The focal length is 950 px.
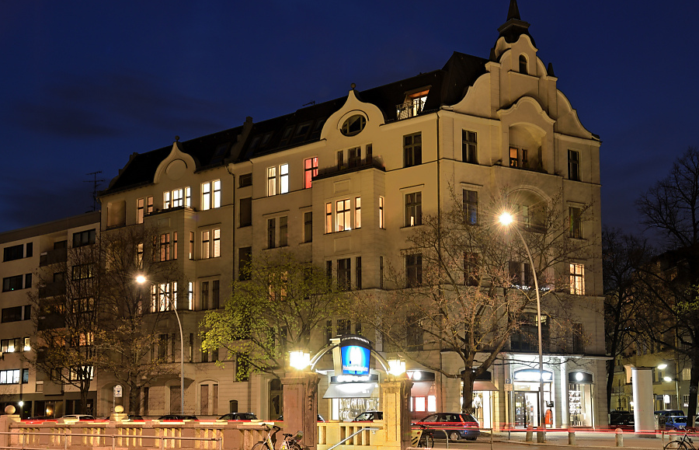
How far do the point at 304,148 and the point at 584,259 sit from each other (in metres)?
20.2

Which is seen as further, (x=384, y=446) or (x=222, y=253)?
(x=222, y=253)

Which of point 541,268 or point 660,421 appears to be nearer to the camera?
point 541,268

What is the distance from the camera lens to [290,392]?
92.1ft

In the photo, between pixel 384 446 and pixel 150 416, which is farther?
pixel 150 416

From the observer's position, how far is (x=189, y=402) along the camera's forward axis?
67.9 meters

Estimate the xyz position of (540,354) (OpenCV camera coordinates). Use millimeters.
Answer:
(8545, 5754, 42315)

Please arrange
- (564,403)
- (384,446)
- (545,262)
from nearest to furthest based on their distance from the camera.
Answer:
(384,446) < (545,262) < (564,403)

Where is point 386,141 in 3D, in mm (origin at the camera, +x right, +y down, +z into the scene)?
(2356, -5305, 60675)

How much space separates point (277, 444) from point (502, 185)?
35.8m

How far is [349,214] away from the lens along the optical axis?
2388 inches

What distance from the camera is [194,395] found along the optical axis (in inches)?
2675

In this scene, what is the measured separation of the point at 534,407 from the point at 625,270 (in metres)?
17.5

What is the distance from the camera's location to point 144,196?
76290mm

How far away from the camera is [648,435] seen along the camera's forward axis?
4464 cm

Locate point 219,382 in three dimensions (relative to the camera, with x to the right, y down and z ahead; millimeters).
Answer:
(-9123, 11058, 66786)

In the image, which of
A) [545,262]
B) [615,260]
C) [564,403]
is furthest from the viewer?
[615,260]

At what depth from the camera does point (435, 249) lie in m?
51.4

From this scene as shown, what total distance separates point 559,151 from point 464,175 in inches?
352

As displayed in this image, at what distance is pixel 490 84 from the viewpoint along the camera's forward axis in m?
61.2

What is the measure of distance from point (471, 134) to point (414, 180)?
4833mm

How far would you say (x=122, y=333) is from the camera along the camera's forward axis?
6347 cm

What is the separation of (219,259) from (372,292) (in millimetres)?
15837
